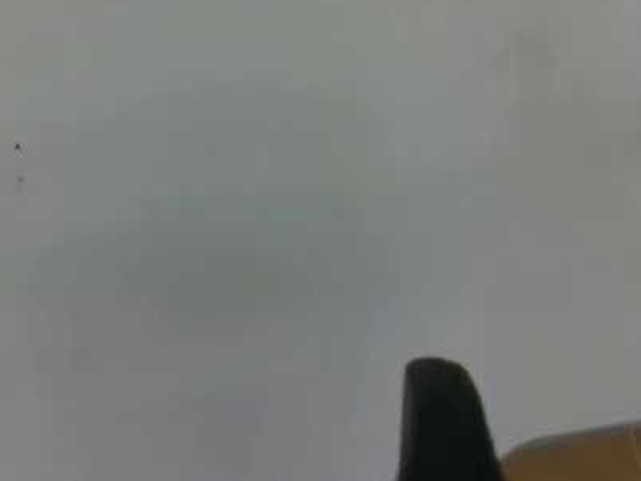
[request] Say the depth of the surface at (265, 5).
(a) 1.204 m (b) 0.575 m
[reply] b
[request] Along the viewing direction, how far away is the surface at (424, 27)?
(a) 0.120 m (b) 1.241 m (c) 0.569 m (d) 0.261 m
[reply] c
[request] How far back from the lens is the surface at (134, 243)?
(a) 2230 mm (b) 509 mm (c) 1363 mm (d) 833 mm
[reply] b
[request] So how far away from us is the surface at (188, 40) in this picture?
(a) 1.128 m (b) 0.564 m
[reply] b
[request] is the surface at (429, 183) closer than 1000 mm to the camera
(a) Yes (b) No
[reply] a
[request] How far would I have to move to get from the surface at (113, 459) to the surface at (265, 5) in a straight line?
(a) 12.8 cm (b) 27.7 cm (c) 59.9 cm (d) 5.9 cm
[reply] b
